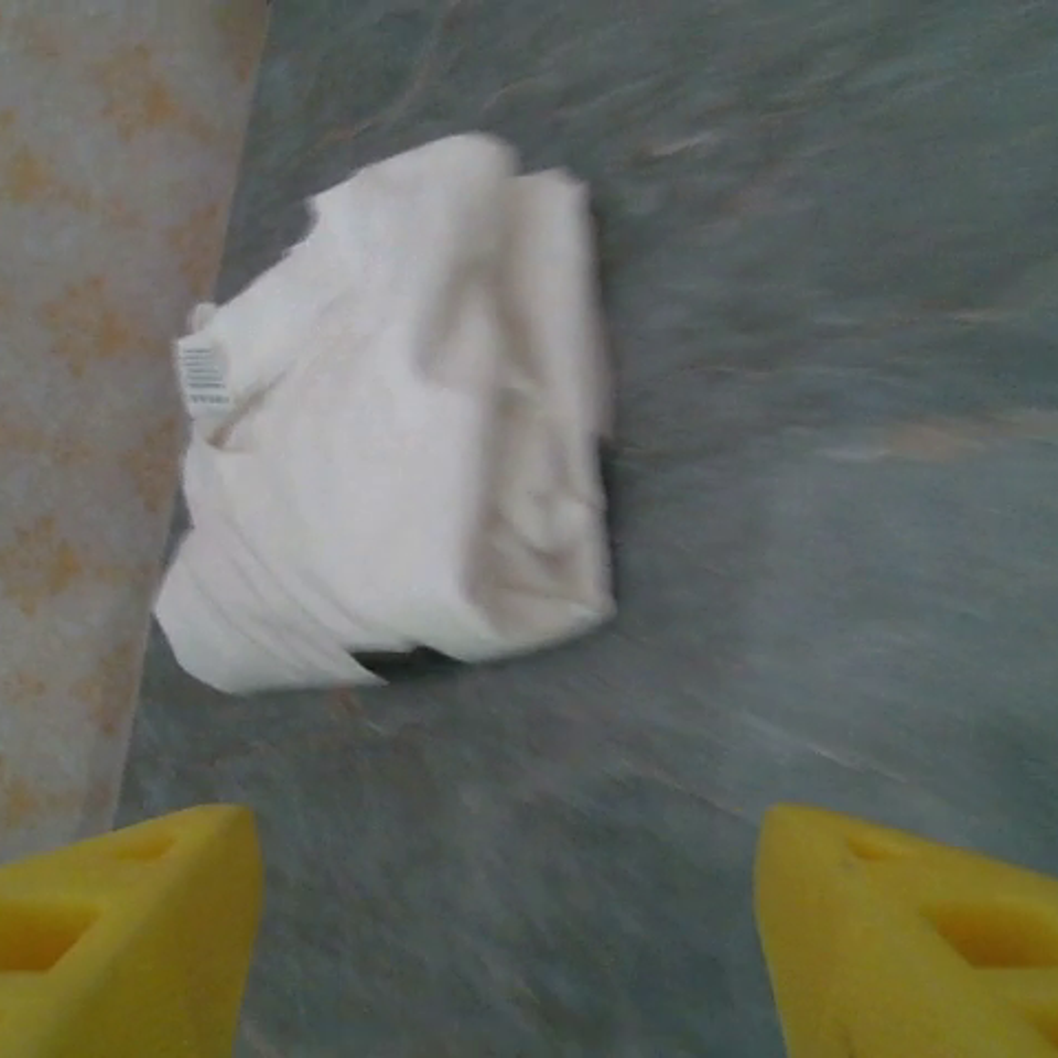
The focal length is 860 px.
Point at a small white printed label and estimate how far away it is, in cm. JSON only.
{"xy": [203, 364], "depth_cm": 31.8}
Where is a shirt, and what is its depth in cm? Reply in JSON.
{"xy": [411, 488], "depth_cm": 24.9}
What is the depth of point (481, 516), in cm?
24.6
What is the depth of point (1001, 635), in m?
0.201
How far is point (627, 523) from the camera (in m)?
0.274
